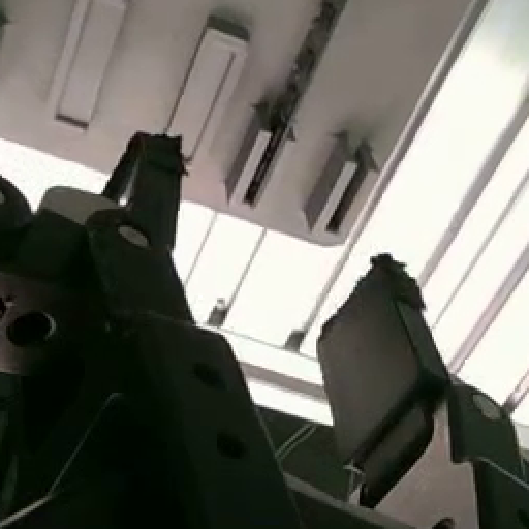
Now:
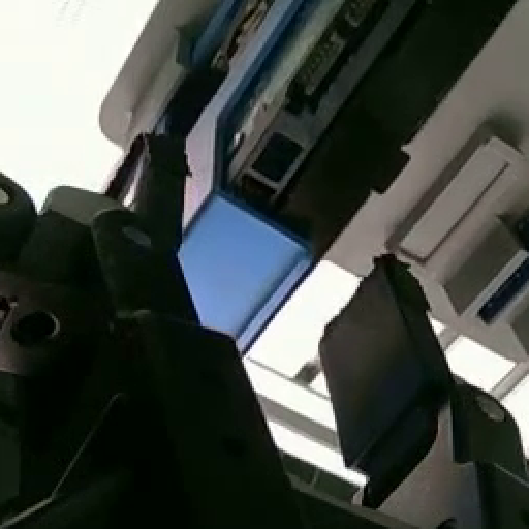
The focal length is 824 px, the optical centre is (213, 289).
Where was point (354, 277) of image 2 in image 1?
hidden
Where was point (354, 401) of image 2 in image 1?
on the gripper
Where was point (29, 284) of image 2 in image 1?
on the gripper
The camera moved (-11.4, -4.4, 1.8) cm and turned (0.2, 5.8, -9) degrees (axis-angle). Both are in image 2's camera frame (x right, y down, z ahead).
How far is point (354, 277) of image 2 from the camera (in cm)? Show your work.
Match in image 1: hidden, so can't triangulate
Depth: about 33.3 cm
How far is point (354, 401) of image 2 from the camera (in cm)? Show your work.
Match in image 1: it moves with the camera, so can't triangulate
Depth: about 13.7 cm
